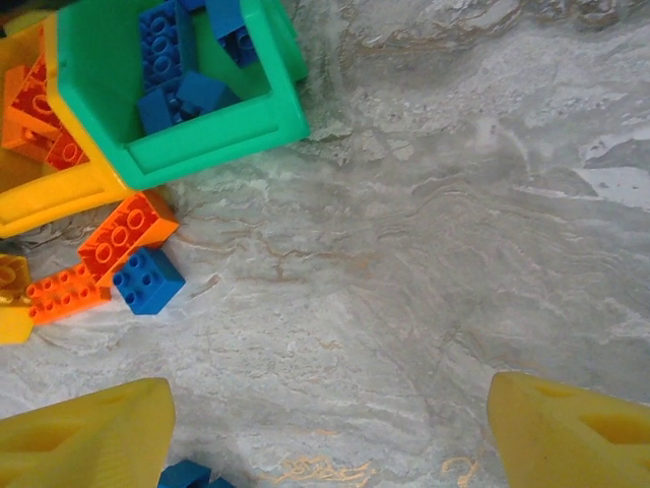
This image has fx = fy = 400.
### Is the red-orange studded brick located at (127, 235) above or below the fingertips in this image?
Above.

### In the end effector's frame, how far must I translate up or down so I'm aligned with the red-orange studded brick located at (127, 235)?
32 mm down.

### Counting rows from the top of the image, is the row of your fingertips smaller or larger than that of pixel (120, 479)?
Smaller.

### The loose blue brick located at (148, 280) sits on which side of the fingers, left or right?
Left.

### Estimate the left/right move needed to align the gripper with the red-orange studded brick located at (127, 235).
129 mm to the left.

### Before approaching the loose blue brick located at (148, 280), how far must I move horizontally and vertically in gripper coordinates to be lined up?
111 mm to the left, 53 mm down.

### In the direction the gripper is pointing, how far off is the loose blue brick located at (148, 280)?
Around 144 mm.

